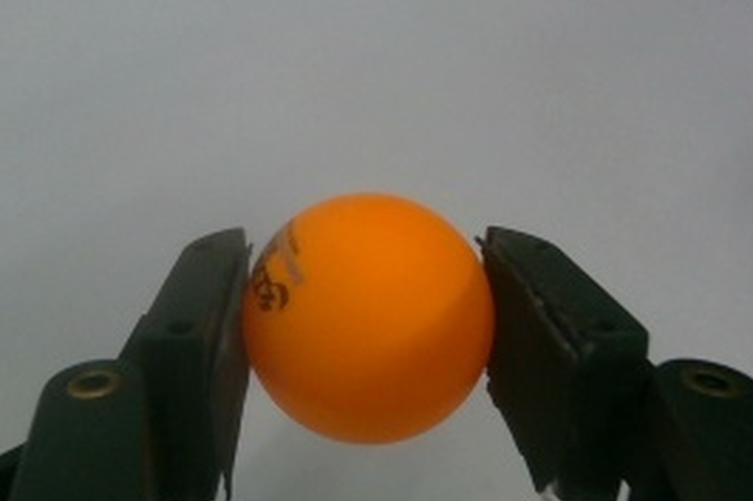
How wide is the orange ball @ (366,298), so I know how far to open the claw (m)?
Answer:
0.032 meters
